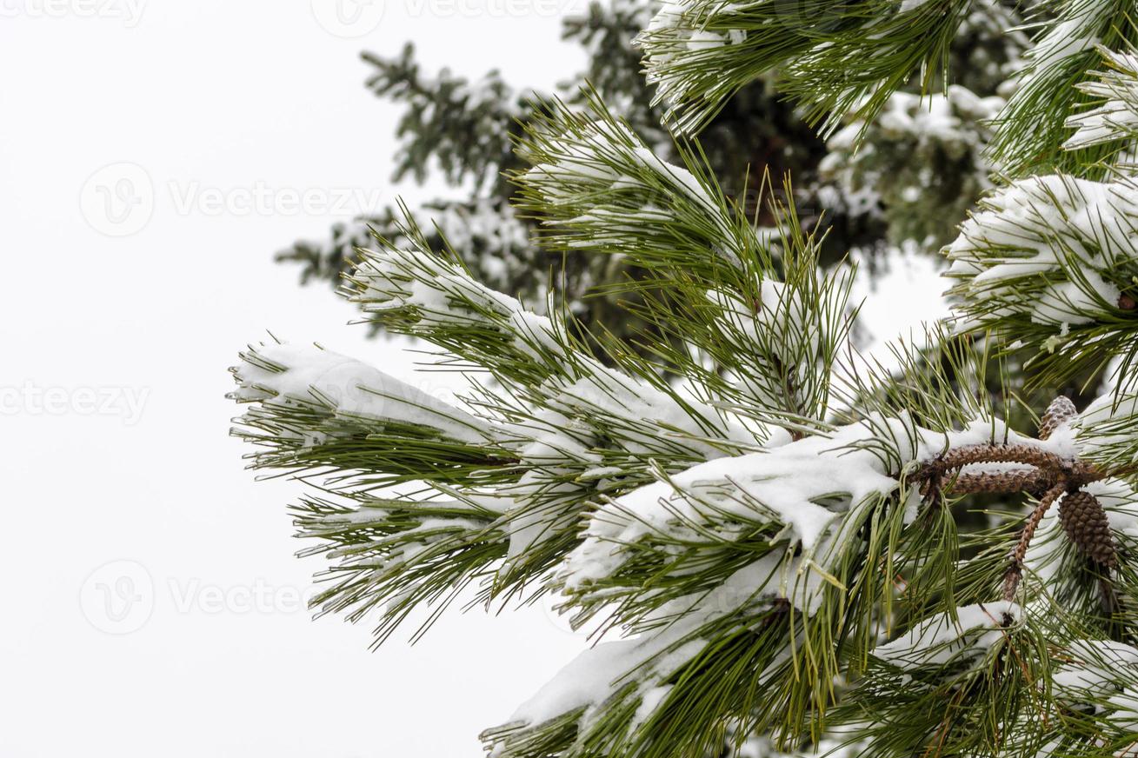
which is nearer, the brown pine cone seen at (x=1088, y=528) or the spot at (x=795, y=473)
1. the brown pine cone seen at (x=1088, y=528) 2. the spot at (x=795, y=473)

2

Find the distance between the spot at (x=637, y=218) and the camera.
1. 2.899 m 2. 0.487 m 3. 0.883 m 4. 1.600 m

3

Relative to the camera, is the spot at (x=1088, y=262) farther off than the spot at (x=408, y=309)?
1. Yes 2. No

2

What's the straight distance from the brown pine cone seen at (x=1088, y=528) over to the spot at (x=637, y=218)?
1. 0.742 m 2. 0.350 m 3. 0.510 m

2

